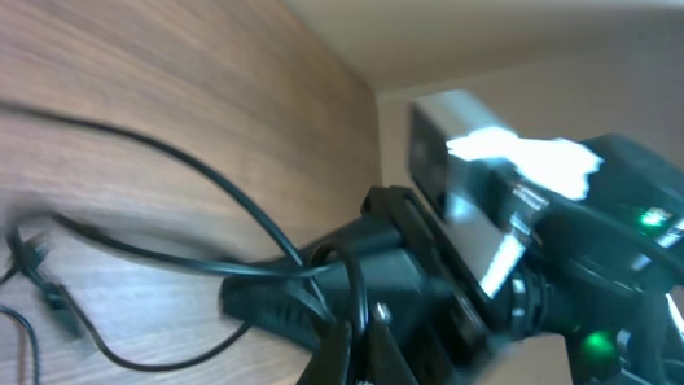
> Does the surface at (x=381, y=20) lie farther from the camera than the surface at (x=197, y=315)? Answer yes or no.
Yes.
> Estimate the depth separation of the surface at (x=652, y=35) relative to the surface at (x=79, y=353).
506 mm.
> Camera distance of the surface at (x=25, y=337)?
320 mm.
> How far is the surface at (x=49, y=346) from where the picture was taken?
335 mm.
